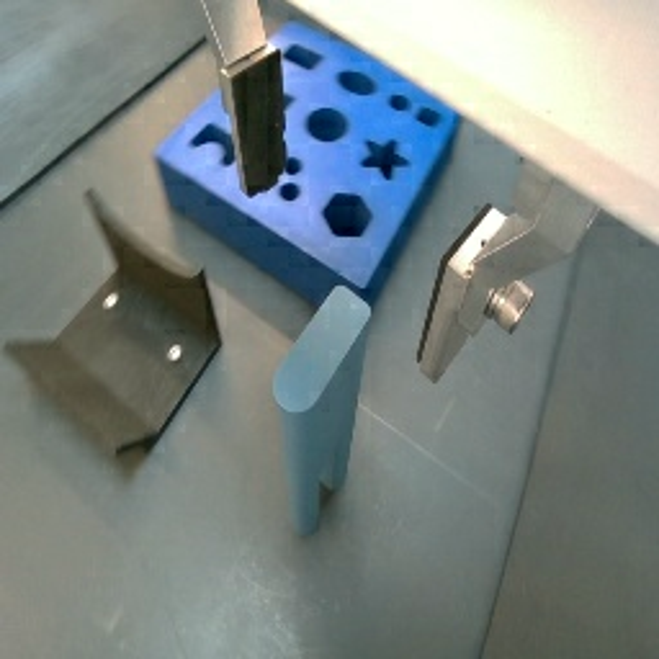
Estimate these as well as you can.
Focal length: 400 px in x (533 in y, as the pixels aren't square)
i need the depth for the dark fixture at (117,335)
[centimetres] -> 33.9 centimetres.
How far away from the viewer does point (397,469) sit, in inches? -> 11.9 inches.
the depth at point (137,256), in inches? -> 12.8 inches.
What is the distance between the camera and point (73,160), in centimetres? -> 44.5 centimetres.
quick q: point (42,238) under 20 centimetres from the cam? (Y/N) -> N.
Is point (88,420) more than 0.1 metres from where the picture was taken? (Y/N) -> Y.
